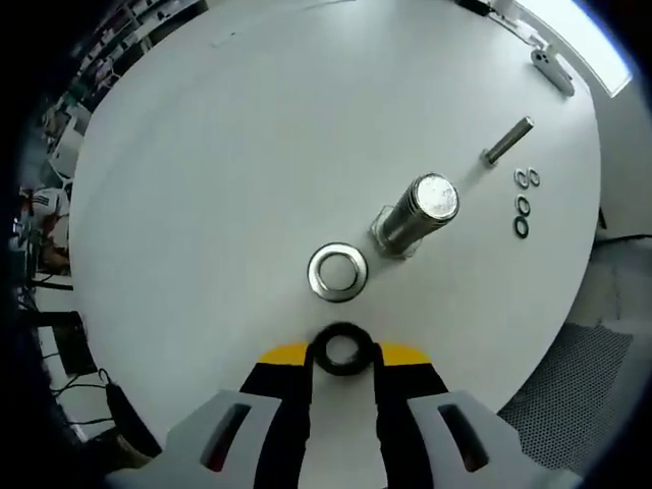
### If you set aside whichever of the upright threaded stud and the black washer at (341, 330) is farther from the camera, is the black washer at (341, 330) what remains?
No

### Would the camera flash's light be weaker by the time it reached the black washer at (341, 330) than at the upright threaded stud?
Yes

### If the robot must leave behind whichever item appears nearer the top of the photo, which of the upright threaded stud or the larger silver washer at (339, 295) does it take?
The larger silver washer

